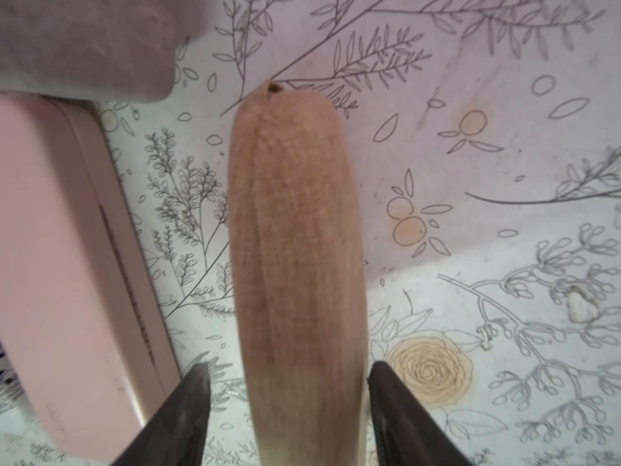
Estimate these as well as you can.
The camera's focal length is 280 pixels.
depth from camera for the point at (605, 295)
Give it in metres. about 0.120m
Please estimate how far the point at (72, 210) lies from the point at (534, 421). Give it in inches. about 8.4in
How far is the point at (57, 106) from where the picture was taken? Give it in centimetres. about 9.3cm
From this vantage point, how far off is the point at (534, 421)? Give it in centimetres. about 13.9cm
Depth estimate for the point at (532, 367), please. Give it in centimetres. about 13.1cm
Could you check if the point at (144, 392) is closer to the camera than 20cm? yep
